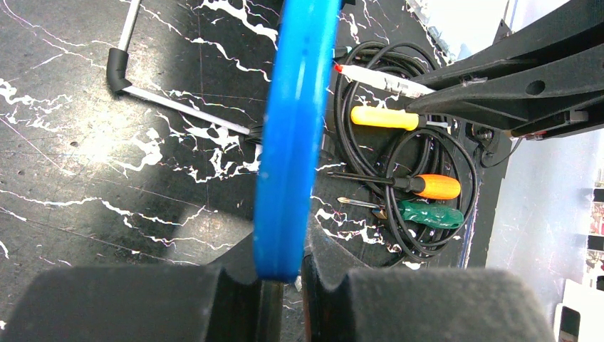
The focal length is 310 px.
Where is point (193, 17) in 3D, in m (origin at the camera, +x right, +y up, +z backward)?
(-0.075, 0.115, -0.223)

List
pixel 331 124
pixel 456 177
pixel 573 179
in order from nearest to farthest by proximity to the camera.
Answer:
pixel 331 124, pixel 456 177, pixel 573 179

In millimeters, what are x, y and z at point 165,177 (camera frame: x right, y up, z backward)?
(-90, -3, -211)

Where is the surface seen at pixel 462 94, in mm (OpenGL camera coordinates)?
(108, 52, -198)

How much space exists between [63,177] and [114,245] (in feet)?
0.17

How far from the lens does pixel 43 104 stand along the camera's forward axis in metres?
0.18

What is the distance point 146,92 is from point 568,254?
0.76 meters

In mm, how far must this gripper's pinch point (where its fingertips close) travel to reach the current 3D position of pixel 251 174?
103

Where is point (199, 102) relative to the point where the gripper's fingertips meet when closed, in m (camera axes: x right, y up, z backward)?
(-0.069, 0.070, -0.075)

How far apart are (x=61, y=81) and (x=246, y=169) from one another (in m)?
0.13

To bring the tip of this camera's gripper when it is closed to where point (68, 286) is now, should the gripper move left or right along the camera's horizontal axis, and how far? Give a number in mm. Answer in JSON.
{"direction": "left", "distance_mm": 22}

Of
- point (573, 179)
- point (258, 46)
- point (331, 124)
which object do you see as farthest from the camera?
point (573, 179)

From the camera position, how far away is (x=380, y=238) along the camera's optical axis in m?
0.32

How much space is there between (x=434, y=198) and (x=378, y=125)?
101 millimetres

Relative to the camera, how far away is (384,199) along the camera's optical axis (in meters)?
0.30

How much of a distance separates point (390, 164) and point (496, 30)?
0.32 metres

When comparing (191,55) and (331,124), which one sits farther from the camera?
(331,124)

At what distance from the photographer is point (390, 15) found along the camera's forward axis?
0.34m

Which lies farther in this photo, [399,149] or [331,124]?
[399,149]

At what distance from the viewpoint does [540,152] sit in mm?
529

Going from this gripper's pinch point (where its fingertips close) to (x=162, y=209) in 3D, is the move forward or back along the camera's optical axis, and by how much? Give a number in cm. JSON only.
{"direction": "forward", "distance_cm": 6.1}

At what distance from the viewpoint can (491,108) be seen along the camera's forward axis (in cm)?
20.7

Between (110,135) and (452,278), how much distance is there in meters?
0.21

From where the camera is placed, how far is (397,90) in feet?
0.68

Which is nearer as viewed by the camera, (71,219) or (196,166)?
(71,219)

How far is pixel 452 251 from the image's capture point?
0.39 m

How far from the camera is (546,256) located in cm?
53.4
